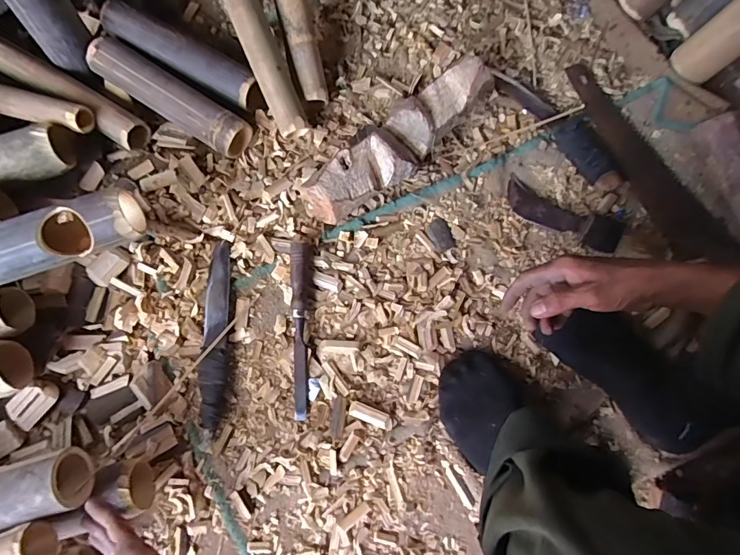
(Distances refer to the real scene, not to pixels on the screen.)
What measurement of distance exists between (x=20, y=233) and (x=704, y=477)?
2.939ft

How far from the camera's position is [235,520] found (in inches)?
21.46

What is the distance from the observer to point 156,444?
0.563 metres

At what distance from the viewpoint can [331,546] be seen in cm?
53.9

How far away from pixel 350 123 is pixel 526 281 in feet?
1.206

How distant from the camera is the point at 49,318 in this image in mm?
593

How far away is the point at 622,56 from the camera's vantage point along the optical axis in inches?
27.59

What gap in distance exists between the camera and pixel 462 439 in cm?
55.7

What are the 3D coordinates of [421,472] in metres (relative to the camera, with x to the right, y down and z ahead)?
(0.069, 0.259, 0.564)

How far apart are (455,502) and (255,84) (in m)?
0.645

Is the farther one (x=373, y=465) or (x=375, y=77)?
(x=375, y=77)

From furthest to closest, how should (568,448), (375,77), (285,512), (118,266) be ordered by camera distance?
(375,77)
(118,266)
(285,512)
(568,448)

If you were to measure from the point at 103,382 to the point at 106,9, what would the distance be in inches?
21.46

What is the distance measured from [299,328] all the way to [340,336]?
0.190 ft

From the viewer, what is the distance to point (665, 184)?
658 millimetres

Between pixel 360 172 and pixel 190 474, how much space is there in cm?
46.5

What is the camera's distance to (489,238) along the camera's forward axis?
631 millimetres

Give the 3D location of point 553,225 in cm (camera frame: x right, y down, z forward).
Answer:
(27.1, -7.7, 62.9)

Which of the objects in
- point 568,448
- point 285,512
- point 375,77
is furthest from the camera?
point 375,77

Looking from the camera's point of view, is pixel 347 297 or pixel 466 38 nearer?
pixel 347 297

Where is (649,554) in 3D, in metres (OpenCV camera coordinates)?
(0.117, 0.116, 0.179)

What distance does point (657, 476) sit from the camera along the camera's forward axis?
0.563 m

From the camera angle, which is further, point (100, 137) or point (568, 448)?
point (100, 137)
